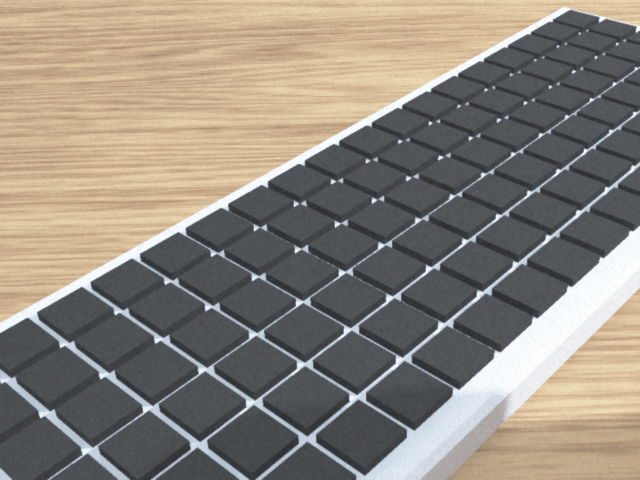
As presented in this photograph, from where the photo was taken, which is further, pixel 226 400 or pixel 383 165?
pixel 383 165

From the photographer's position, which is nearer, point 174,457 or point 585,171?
point 174,457

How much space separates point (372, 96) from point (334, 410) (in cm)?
21.1

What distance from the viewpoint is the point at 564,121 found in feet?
1.152

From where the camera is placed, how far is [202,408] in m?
0.234

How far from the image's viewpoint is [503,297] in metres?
0.268

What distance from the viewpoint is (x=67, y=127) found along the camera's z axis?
1.311ft

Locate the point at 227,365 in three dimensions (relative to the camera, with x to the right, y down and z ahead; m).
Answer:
(-0.025, 0.034, 0.246)

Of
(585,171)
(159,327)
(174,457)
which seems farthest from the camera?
(585,171)

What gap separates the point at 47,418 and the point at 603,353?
0.158 m

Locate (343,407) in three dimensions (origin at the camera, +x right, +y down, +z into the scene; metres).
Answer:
(0.006, 0.043, 0.236)

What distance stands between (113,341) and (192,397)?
0.034 m

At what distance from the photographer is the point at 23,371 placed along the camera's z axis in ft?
0.812

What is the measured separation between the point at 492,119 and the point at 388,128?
1.62 inches

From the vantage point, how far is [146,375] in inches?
9.62

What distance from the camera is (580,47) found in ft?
1.342

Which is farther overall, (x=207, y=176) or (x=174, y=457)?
(x=207, y=176)

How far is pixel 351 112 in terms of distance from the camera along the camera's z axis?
1.315 ft

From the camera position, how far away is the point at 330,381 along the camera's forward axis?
0.801 ft

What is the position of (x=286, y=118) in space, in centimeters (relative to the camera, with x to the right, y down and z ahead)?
(-1.5, -5.3, 39.8)

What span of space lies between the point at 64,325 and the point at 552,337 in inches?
5.47

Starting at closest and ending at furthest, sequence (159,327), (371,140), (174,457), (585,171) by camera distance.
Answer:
1. (174,457)
2. (159,327)
3. (585,171)
4. (371,140)

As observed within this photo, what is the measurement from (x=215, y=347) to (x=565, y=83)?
20.4 centimetres
